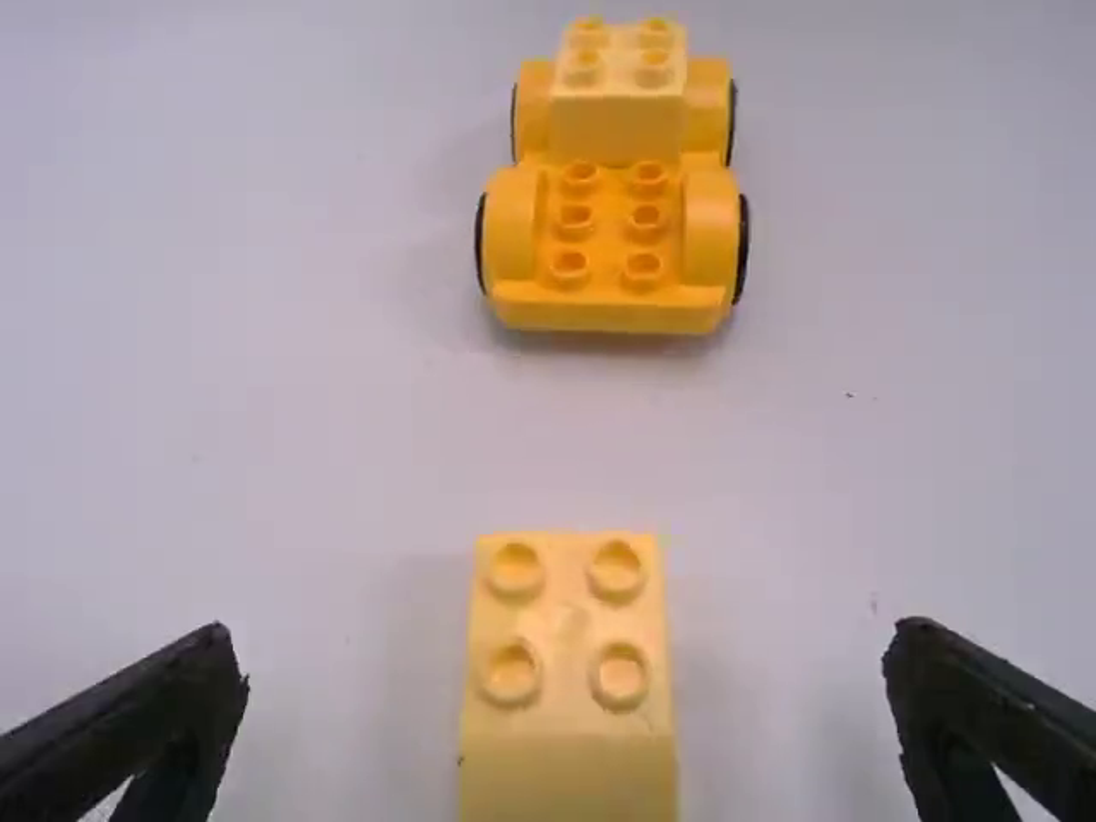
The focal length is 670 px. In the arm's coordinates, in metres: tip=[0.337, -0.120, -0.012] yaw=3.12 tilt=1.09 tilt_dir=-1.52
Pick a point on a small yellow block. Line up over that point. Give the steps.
Small yellow block: at (565, 754)
Spot straight below the gripper: (570, 670)
Error right in the picture ≈ -0.001 m
Error up in the picture ≈ -0.011 m
Picture right, in the arm's axes = (cos(yaw), sin(yaw)) = (cos(3.12), sin(3.12)) = (-1.000, 0.022)
Picture up, in the arm's axes = (-sin(yaw), cos(yaw)) = (-0.022, -1.000)
Move = error right * picture right + error up * picture up = -0.001 * (-1.000, 0.022) + (-0.011) * (-0.022, -1.000) = (0.001, 0.011) m
Goal = tip + move = (0.337, -0.120) + (0.001, 0.011) = (0.338, -0.109) m
Distance to move = sqrt(0.001^2 + 0.011^2) = 0.011 m
Lined up before moving (within 0.02 m)? 0.011 < 0.02, so yes
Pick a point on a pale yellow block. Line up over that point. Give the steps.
Pale yellow block: at (617, 103)
Spot straight below the gripper: (570, 670)
Error right in the picture ≈ 0.014 m
Error up in the picture ≈ 0.125 m
Picture right, in the arm's axes = (cos(yaw), sin(yaw)) = (cos(3.12), sin(3.12)) = (-1.000, 0.022)
Picture up, in the arm's axes = (-sin(yaw), cos(yaw)) = (-0.022, -1.000)
Move = error right * picture right + error up * picture up = 0.014 * (-1.000, 0.022) + 0.125 * (-0.022, -1.000) = (-0.017, -0.125) m
Goal = tip + move = (0.337, -0.120) + (-0.017, -0.125) = (0.320, -0.245) m
Distance to move = sqrt((-0.017)^2 + (-0.125)^2) = 0.126 m
Lined up before moving (within 0.02 m)? 0.126 >= 0.02, so no
